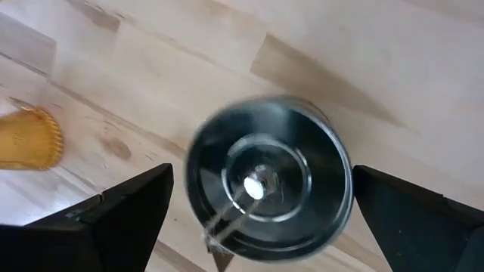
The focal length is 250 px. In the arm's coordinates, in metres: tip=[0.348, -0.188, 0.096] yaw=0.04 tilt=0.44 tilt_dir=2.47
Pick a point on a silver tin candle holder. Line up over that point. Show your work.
Silver tin candle holder: pixel (269, 181)
Going straight down, the gripper lands at: (274, 173)
Offset right in the image ~ -0.002 m
Offset up in the image ~ -0.004 m
Image right, in the arm's axes = (cos(yaw), sin(yaw)) = (cos(0.04), sin(0.04)) = (0.999, 0.040)
Image up, in the arm's axes = (-sin(yaw), cos(yaw)) = (-0.040, 0.999)
Move = offset right * image right + offset up * image up = -0.002 * (0.999, 0.040) + (-0.004) * (-0.040, 0.999) = (-0.002, -0.004) m
Goal = tip + move = (0.348, -0.188) + (-0.002, -0.004) = (0.346, -0.192) m
Distance to move = sqrt((-0.002)**2 + (-0.004)**2) = 0.004 m
Lined up before moving (within 0.02 m)? 0.004 < 0.02, so yes
